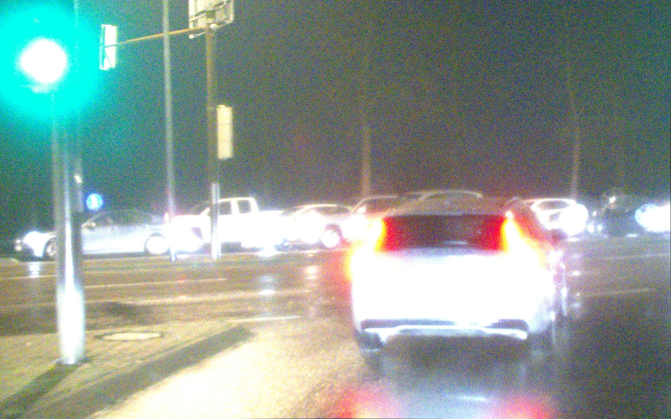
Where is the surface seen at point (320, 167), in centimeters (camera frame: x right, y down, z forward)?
(-61, -183, 5864)

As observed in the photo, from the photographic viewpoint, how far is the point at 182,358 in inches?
409

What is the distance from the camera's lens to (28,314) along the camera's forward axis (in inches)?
628

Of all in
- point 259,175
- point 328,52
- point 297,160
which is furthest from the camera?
point 297,160

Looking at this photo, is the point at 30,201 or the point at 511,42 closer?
the point at 511,42

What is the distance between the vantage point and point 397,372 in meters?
10.2

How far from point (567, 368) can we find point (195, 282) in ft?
37.8

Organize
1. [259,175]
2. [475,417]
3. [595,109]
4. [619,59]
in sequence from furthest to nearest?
1. [619,59]
2. [259,175]
3. [595,109]
4. [475,417]

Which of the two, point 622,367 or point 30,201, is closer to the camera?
point 622,367

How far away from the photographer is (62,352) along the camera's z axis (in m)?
10.9

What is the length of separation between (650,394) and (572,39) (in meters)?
44.5

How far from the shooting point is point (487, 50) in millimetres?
60914

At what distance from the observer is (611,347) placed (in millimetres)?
11721

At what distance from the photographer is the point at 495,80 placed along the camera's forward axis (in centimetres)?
6070

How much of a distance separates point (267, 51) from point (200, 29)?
30651 millimetres

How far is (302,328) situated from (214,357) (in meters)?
2.77

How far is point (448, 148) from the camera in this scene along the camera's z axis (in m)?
61.8

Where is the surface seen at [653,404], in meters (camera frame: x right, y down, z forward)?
(2.34, 1.45, 8.76)

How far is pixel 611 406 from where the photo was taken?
28.4ft

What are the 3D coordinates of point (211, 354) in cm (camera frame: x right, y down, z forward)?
(-113, 138, 1113)

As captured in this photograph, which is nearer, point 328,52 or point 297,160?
point 328,52

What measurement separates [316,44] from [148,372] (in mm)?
36748

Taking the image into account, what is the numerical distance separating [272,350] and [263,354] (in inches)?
13.1
